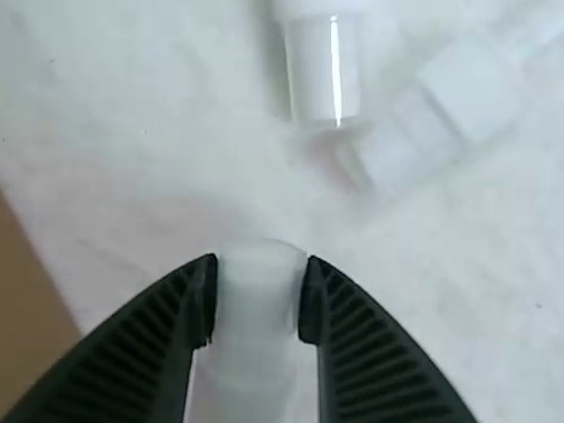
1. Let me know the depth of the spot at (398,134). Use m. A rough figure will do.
That's 0.15 metres.
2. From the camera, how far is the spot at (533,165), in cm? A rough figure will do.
Around 15 centimetres.
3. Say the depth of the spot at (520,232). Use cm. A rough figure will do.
The spot at (520,232) sits about 15 centimetres away.
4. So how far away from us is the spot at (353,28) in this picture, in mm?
Roughly 145 millimetres.
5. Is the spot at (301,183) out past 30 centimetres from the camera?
nope
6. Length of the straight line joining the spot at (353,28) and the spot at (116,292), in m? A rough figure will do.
Looks like 0.10 metres.
